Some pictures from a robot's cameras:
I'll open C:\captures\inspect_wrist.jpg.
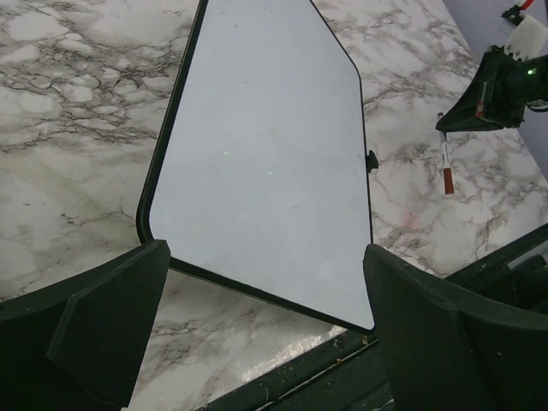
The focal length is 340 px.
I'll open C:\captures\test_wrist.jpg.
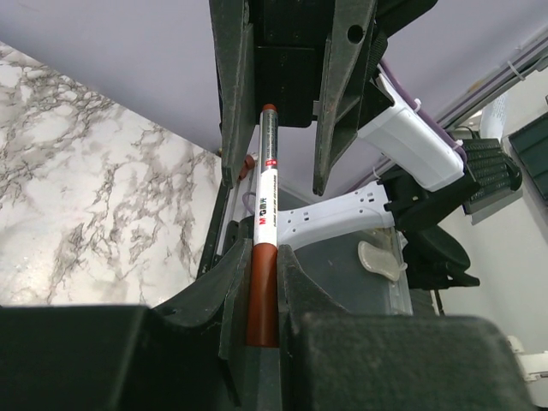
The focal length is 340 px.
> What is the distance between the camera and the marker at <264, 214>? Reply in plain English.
Depth: 14.5 centimetres.
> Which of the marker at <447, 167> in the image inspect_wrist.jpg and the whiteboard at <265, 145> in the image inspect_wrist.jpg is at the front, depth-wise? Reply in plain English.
The whiteboard is in front.
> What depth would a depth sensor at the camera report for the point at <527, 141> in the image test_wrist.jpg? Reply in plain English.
I'd estimate 227.5 centimetres.
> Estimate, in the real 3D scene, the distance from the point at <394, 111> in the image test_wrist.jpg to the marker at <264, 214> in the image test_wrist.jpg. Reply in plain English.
Around 25.8 centimetres, point to point.
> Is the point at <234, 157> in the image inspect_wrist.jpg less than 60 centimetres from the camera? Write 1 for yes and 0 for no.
1
